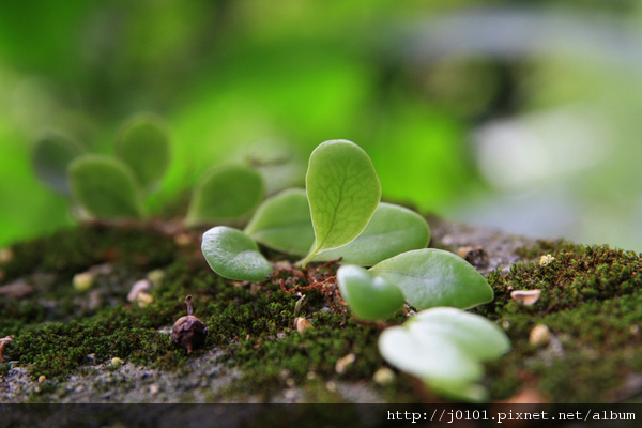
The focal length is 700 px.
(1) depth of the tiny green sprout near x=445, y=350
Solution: ~99 mm
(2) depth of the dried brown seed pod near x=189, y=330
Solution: ~124 mm
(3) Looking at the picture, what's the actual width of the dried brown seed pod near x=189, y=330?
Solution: ~6 mm
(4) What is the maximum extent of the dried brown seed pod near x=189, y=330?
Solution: ~10 mm
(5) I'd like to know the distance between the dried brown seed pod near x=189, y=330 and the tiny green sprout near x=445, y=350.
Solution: ~48 mm
